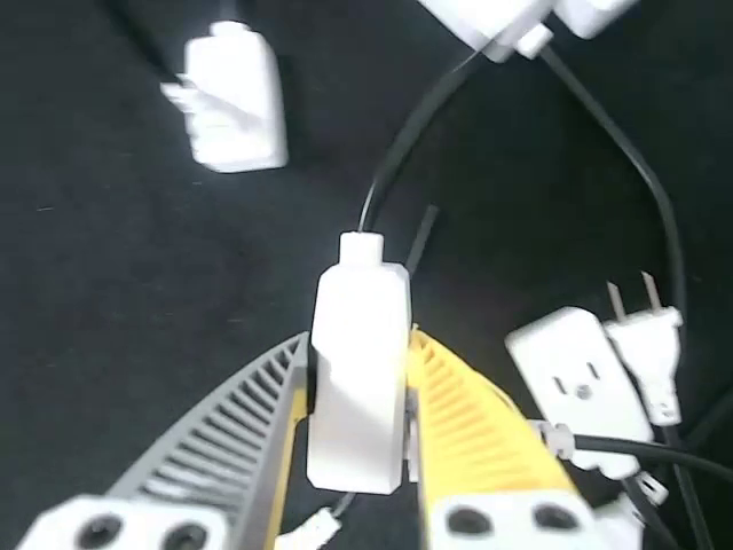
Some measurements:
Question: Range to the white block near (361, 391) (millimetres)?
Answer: 125 millimetres

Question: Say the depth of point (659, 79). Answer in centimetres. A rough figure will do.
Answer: 19 centimetres

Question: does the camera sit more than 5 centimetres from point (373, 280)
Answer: yes

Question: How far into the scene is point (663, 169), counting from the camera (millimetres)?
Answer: 193 millimetres

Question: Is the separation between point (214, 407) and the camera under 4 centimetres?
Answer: no

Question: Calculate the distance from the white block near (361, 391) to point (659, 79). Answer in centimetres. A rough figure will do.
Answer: 16 centimetres

